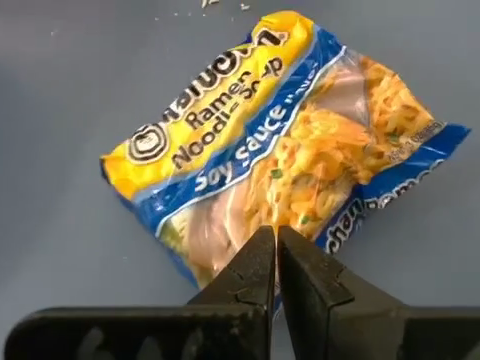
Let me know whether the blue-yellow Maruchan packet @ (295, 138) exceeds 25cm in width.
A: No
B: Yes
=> A
